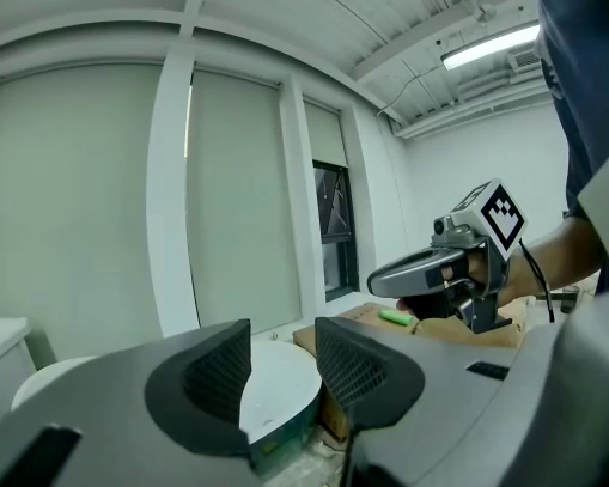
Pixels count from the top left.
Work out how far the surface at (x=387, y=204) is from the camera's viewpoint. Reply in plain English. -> The surface at (x=387, y=204) sits 2.00 m from the camera.
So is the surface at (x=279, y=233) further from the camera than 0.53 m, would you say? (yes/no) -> Yes
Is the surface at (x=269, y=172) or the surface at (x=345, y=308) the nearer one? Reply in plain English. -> In this photo, of the surface at (x=269, y=172) and the surface at (x=345, y=308), the one closer to the camera is the surface at (x=269, y=172).
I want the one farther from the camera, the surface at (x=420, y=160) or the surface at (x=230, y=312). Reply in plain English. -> Of the surface at (x=420, y=160) and the surface at (x=230, y=312), the one farther from the camera is the surface at (x=420, y=160).
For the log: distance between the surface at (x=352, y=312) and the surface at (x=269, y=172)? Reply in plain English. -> The actual distance between the surface at (x=352, y=312) and the surface at (x=269, y=172) is close to 1.17 m.
